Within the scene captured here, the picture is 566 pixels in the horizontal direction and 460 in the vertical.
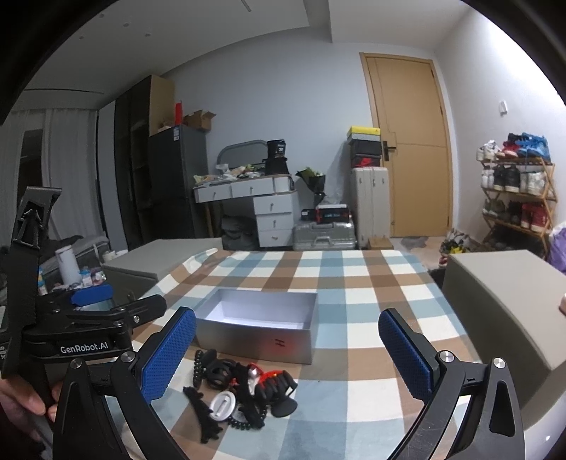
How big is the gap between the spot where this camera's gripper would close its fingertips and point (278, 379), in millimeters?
126

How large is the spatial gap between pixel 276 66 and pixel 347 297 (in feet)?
8.311

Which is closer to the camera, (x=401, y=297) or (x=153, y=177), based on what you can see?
(x=401, y=297)

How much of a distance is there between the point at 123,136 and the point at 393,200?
3.372 metres

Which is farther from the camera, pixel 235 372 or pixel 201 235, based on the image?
pixel 201 235

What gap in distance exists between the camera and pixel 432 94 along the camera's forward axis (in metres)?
1.572

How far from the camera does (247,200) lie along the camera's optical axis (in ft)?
7.523

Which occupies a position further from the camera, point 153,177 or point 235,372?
point 153,177

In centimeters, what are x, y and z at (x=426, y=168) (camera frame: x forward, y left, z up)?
(188.0, -145.5, 82.0)

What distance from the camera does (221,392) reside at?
212mm

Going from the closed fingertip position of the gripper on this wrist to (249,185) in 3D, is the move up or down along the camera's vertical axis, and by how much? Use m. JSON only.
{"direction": "up", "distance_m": 0.561}

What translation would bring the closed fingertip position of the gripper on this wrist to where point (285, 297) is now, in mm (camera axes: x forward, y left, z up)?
(222, 7, -48)

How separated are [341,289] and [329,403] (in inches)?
11.19

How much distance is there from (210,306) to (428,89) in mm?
2759

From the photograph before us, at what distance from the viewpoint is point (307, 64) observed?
1765mm

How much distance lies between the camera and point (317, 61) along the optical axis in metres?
1.732

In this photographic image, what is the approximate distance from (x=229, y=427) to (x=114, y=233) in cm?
330.7

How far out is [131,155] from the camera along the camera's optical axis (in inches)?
78.03

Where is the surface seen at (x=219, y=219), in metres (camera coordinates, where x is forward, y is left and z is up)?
(2.322, 0.771, 0.292)

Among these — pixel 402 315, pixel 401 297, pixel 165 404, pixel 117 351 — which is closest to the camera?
pixel 117 351

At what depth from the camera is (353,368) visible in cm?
24.9

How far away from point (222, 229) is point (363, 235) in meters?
1.352

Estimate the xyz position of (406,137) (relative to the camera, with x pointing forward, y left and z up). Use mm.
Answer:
(1829, -1229, 1125)

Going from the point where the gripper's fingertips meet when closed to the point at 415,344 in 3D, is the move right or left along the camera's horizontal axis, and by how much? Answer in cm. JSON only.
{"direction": "right", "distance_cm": 5.1}

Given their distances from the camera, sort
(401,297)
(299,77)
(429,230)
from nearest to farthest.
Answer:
(401,297)
(299,77)
(429,230)

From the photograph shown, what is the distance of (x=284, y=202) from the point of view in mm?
1840

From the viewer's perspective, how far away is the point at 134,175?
2.063 meters
